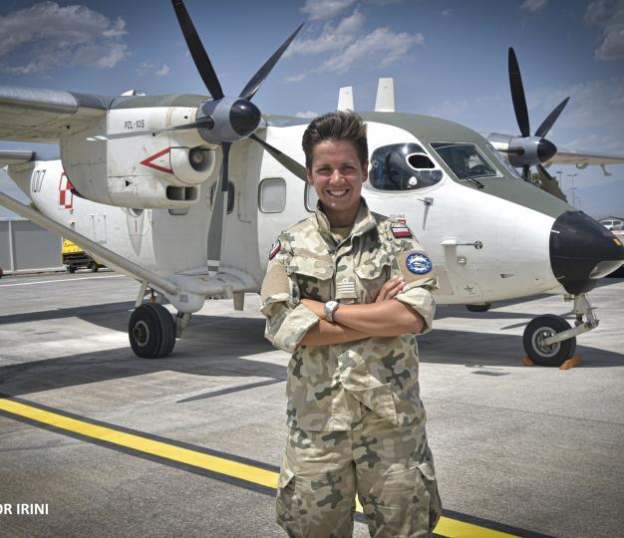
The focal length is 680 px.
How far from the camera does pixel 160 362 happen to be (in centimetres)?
950

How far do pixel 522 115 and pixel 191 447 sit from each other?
1027cm

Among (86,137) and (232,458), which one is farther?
(86,137)

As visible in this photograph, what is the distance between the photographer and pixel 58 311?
640 inches

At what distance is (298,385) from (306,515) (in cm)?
47

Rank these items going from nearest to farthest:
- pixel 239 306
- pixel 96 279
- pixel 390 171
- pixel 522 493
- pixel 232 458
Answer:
pixel 522 493 → pixel 232 458 → pixel 390 171 → pixel 239 306 → pixel 96 279

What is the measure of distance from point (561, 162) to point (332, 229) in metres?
19.0

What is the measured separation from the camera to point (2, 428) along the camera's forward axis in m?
6.16

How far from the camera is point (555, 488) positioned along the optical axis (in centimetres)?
438

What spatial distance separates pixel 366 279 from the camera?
259cm

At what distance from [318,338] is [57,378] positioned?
6932 millimetres

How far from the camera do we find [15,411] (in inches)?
267

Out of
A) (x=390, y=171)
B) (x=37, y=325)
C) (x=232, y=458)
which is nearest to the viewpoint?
(x=232, y=458)

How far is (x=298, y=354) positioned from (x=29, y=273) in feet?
112

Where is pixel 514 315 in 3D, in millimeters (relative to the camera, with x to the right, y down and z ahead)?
(4043, 924, 13531)

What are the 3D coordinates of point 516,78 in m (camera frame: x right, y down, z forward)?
(3.92, -3.66, 13.00)

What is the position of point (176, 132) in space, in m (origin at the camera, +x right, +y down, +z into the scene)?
(-1.87, -1.89, 9.38)

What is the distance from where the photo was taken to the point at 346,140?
2588 mm

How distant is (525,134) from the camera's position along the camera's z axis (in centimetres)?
1341

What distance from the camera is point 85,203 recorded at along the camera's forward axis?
12.7 m

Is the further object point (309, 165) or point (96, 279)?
point (96, 279)

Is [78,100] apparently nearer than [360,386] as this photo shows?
No

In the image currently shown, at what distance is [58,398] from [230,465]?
3278 millimetres
